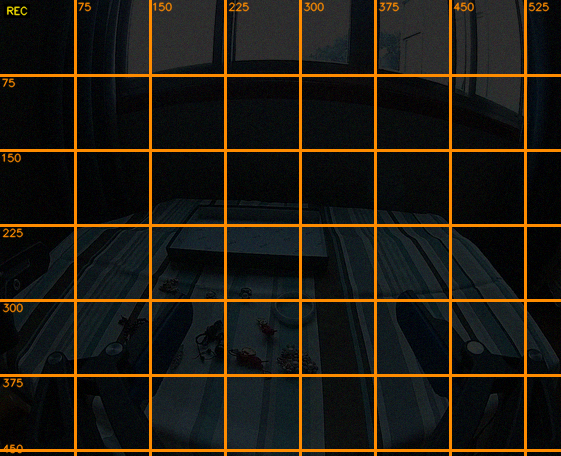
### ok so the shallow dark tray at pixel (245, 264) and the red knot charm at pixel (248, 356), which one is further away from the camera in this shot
The shallow dark tray is the farther one.

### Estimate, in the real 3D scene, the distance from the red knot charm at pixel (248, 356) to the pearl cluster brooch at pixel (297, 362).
roughly 2.7 in

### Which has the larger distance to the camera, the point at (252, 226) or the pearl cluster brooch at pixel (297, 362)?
My answer is the point at (252, 226).

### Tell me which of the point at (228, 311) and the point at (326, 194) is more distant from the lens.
I'd go with the point at (326, 194).

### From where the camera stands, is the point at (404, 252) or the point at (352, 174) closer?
Going with the point at (404, 252).

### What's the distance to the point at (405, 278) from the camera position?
Depth: 18.1 in.

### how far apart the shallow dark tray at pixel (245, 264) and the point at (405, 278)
About 12.9 in, straight-line.

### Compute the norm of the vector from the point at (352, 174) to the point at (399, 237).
18.0 in

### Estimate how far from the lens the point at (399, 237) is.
It's about 23.8 in away.

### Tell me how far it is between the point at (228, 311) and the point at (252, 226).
My estimate is 11.1 in.

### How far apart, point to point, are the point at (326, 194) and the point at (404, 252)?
It comes to 21.5 in.

